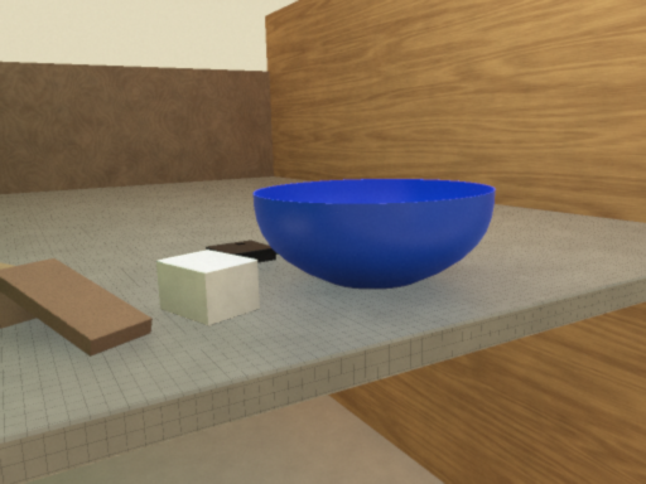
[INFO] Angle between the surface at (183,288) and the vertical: 0 deg
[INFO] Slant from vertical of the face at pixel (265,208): 3 deg
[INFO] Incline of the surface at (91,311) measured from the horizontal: 16 deg
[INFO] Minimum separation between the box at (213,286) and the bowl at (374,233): 0.04 m
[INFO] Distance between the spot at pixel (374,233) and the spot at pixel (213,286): 0.14 m
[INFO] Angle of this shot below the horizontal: 11 deg
